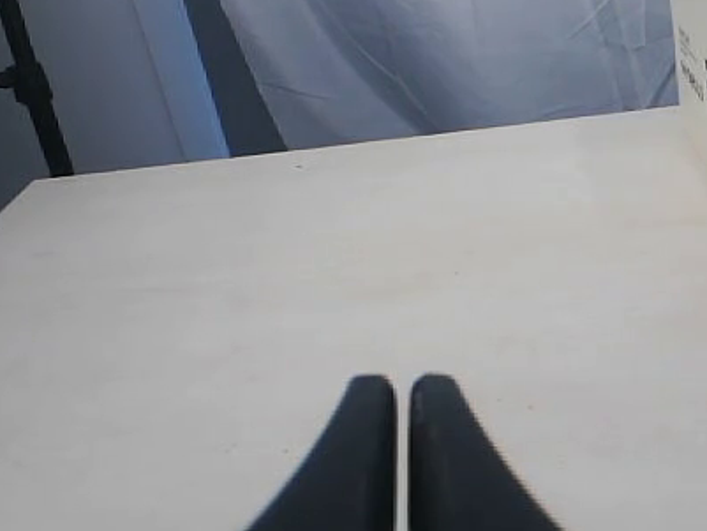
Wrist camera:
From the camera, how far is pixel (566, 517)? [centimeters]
34.8 cm.
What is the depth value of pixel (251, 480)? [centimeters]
40.1 cm.
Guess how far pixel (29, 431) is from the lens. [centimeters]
46.5 cm.
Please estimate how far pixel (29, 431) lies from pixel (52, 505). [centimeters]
6.2 cm.
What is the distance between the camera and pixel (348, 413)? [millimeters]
105 mm.
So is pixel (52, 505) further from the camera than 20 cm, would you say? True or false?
True.
